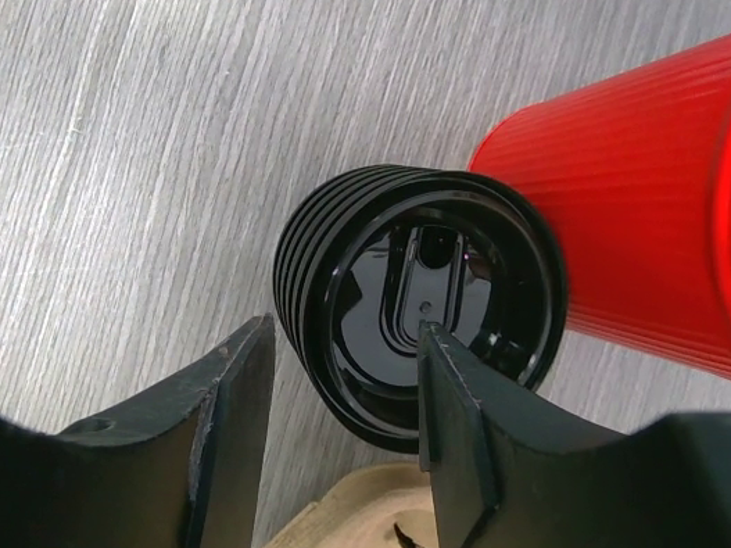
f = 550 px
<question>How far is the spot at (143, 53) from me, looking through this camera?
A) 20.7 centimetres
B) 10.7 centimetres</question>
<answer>A) 20.7 centimetres</answer>
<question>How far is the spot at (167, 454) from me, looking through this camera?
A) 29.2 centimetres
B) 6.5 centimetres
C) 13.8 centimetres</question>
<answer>B) 6.5 centimetres</answer>
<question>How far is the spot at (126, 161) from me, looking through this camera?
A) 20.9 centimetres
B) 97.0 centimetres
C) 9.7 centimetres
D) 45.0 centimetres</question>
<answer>A) 20.9 centimetres</answer>
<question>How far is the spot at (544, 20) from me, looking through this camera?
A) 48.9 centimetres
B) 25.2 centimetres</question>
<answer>B) 25.2 centimetres</answer>
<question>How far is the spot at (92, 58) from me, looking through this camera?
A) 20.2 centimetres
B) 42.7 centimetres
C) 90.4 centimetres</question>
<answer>A) 20.2 centimetres</answer>
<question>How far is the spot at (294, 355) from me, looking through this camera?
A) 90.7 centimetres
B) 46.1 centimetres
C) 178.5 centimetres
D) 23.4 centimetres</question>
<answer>D) 23.4 centimetres</answer>
